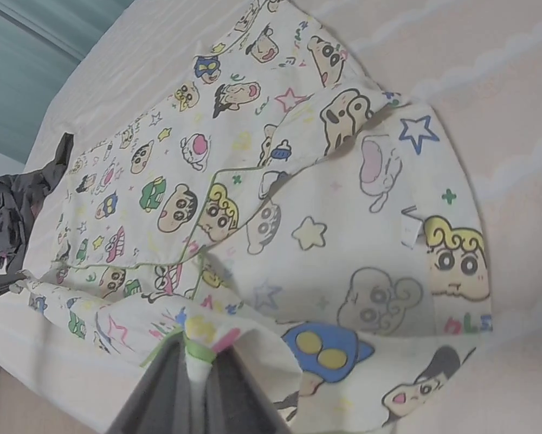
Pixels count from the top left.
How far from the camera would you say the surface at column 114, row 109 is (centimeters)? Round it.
It's about 50 cm away.

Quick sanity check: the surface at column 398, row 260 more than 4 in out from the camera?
Yes

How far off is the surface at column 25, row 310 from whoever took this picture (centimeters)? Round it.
About 45 cm from the camera.

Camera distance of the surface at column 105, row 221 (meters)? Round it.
0.36 m or so.

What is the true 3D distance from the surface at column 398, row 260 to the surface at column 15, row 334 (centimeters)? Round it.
It comes to 74 cm.

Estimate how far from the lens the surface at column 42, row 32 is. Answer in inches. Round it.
I'd estimate 43 in.

